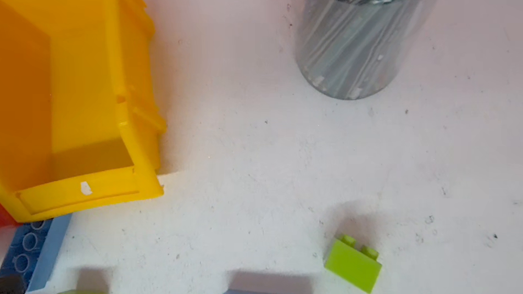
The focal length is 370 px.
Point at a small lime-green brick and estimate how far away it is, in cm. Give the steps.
Pixel: (352, 262)
Edge pixels: (331, 250), (378, 275)
Size in the image = √((378 - 331)² + (275 - 250)²) = 53 px
Actual size ≈ 3.2 cm
Depth = focal length · actual size / size in the image = 370 · 3.2 / 53 = 22.3 cm
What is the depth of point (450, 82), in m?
0.28
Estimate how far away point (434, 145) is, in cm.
27.4
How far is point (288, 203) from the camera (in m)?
0.28
